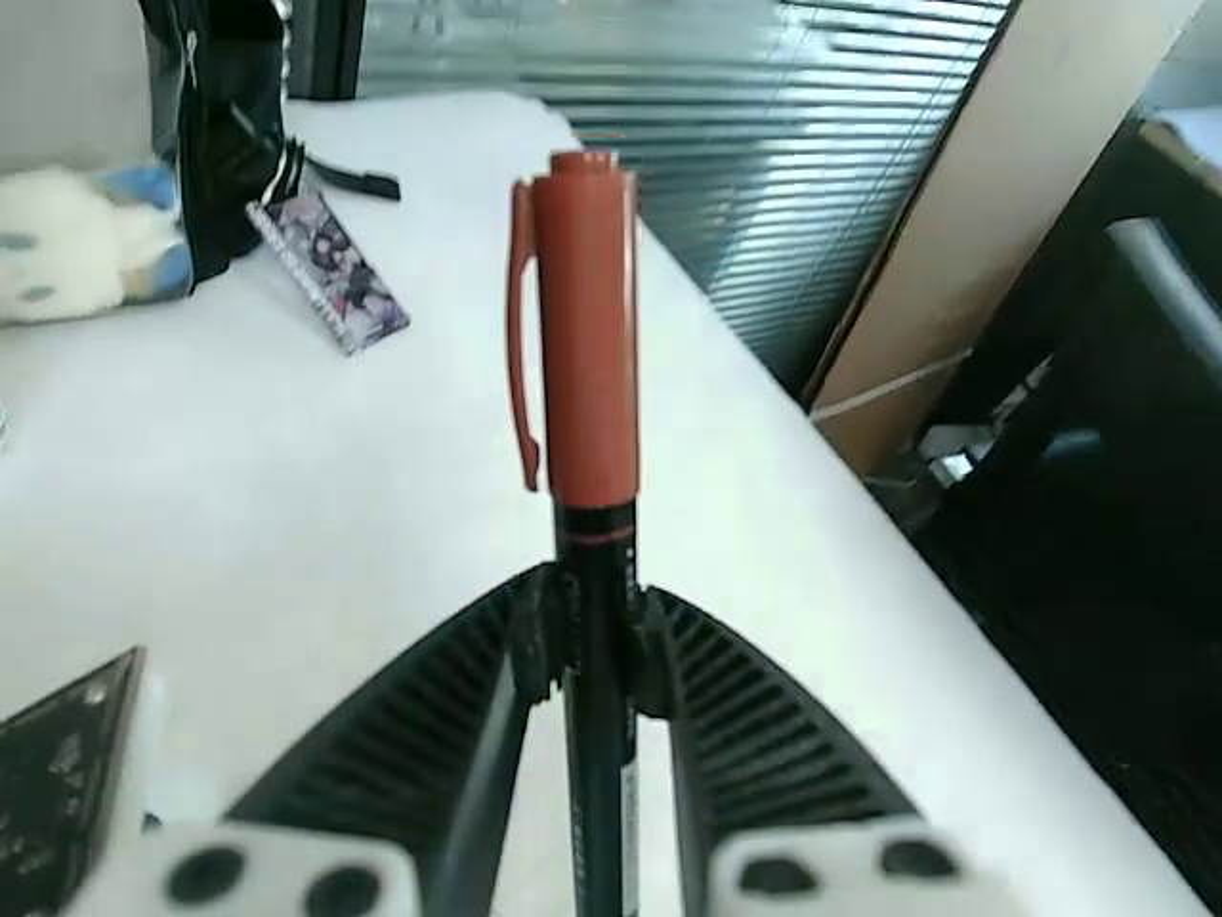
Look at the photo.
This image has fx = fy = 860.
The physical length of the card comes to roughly 0.100 metres.
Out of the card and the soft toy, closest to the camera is the soft toy.
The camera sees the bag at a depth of 0.449 metres.
